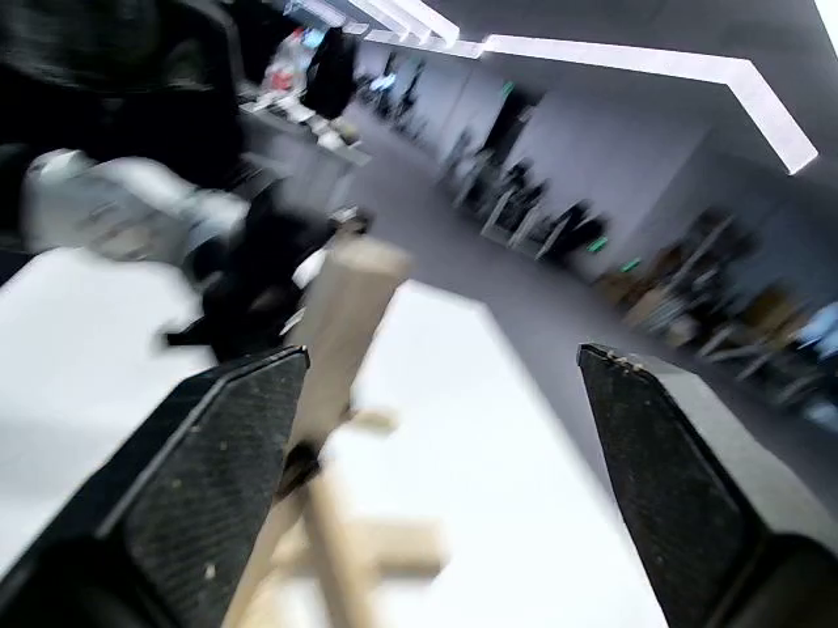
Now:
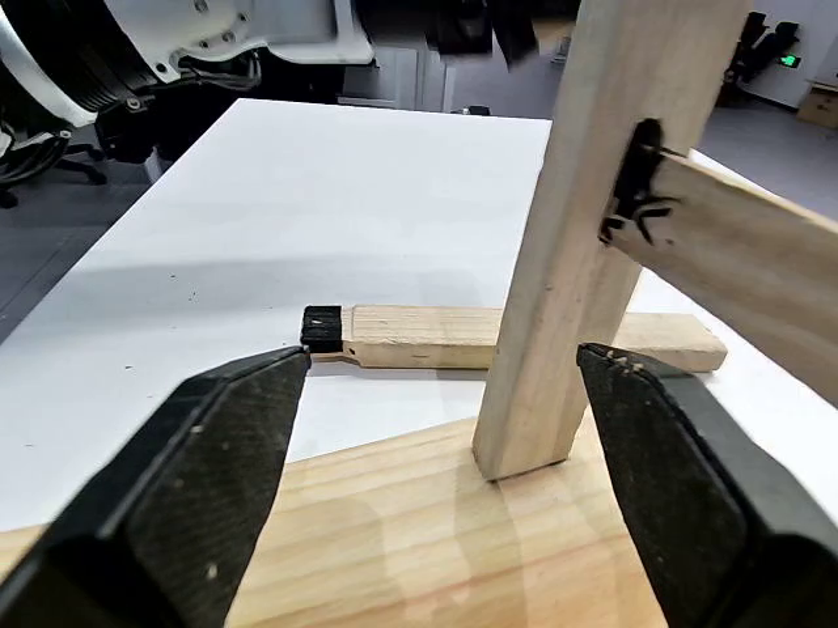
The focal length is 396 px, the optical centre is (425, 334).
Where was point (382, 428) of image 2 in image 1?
hidden
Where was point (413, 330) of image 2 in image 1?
hidden
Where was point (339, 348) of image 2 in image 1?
hidden
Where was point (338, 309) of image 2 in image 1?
hidden
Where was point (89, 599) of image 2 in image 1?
on the gripper
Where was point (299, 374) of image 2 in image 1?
on the gripper
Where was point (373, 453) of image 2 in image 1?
hidden
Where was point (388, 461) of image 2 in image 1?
hidden
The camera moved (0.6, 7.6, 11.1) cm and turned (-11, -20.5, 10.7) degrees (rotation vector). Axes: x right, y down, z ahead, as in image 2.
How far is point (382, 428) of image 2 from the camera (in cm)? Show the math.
In image 1: hidden, so can't triangulate
Estimated depth ≈ 19.1 cm
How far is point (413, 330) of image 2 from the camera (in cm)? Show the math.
In image 1: hidden, so can't triangulate
Estimated depth ≈ 22.3 cm
